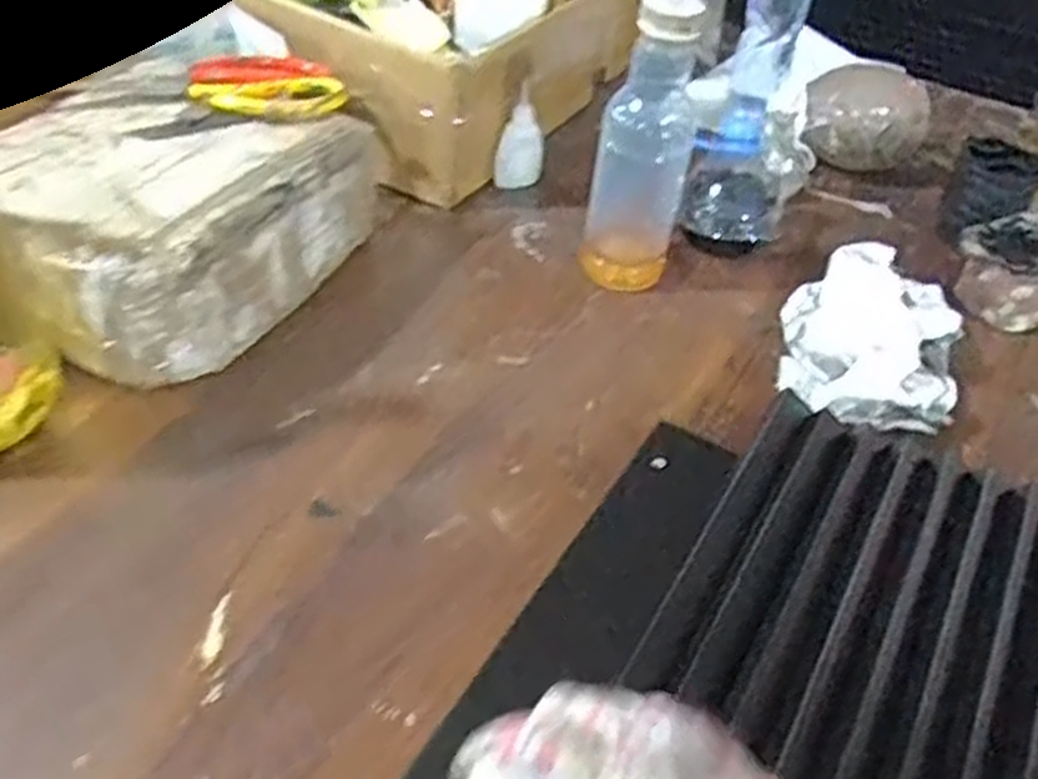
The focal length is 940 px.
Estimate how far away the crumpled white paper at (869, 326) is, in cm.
65.8
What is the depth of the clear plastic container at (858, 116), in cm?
85.7
